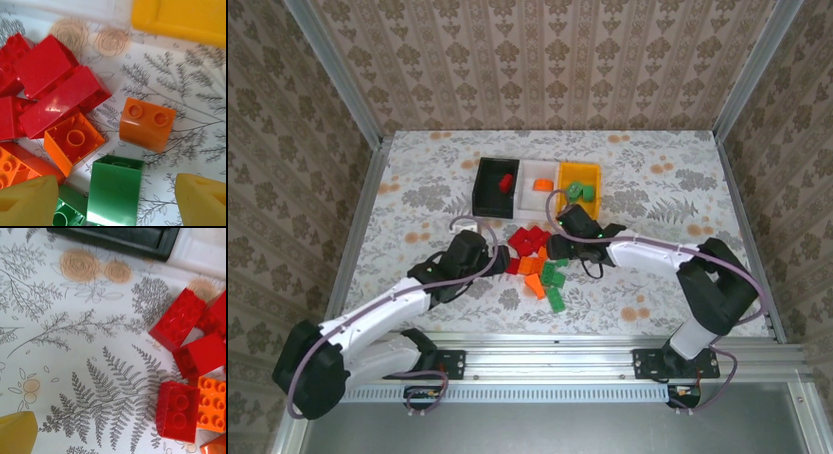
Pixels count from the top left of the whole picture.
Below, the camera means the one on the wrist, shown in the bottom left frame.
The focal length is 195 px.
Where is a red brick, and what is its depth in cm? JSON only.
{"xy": [177, 411], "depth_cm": 17.1}
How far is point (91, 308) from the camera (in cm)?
19.5
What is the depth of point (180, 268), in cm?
23.7
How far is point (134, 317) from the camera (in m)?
0.205
